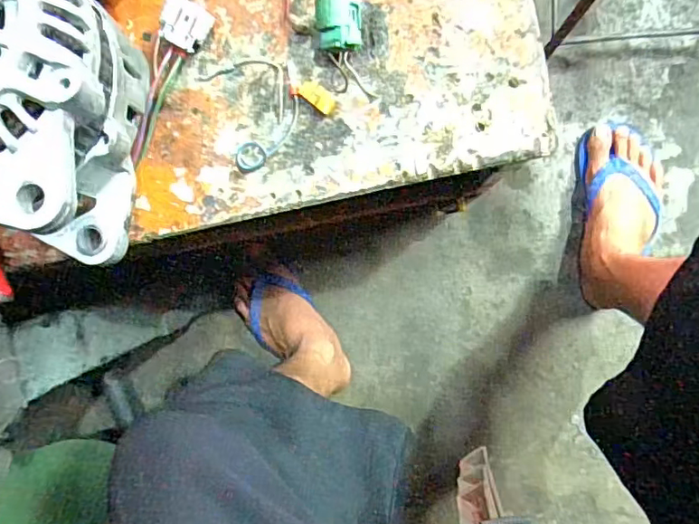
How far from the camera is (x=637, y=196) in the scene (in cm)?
70.3

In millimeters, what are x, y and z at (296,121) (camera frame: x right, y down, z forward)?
(-33, -87, 336)

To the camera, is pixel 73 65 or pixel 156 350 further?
pixel 156 350

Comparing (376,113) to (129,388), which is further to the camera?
(129,388)

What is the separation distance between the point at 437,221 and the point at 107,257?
56.5cm

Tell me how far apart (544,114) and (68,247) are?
281 millimetres

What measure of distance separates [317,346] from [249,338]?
17.1 centimetres

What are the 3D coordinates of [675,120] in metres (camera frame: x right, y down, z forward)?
(0.455, -0.197, 0.743)

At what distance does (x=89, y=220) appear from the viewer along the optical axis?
312mm

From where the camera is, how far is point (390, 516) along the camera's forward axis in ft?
1.49

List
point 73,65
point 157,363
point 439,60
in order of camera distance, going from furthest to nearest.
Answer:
1. point 157,363
2. point 439,60
3. point 73,65

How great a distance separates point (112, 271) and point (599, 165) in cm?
63.1

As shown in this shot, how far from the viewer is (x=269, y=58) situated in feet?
1.10

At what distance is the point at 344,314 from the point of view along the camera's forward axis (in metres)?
0.84

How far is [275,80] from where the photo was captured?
13.20 inches

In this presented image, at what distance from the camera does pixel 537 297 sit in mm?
795

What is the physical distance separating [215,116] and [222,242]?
17.92 inches

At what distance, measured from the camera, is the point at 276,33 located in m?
0.33

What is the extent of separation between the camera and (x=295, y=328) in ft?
2.52

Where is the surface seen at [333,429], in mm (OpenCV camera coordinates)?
(-14, 151, 501)

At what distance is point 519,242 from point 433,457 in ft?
1.16

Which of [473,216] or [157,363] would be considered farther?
[157,363]

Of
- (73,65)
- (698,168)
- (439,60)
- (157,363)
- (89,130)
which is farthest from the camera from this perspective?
(157,363)
